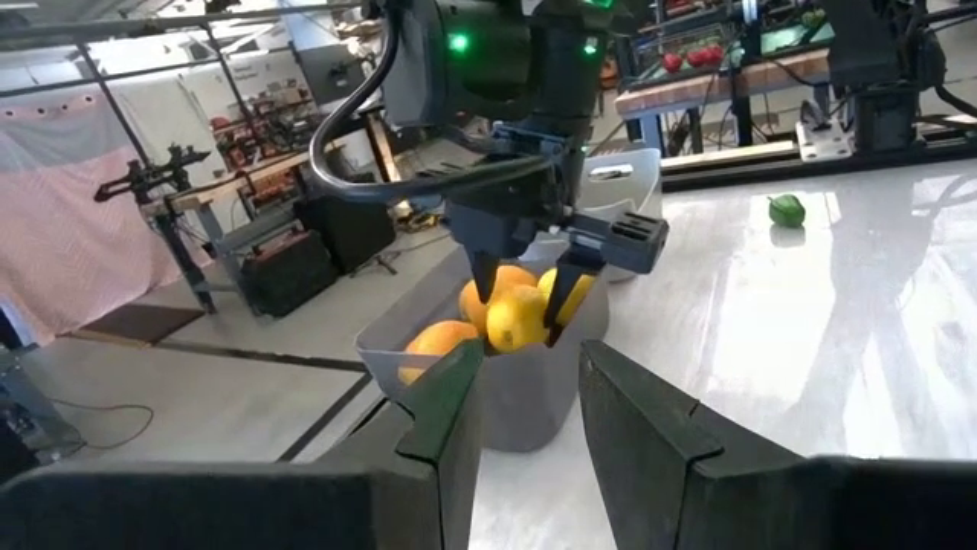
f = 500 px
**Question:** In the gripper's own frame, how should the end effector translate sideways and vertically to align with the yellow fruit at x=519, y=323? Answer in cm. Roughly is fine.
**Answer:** 1cm right, 10cm down

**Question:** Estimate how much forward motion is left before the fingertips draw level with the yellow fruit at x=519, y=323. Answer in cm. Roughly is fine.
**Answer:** 24cm

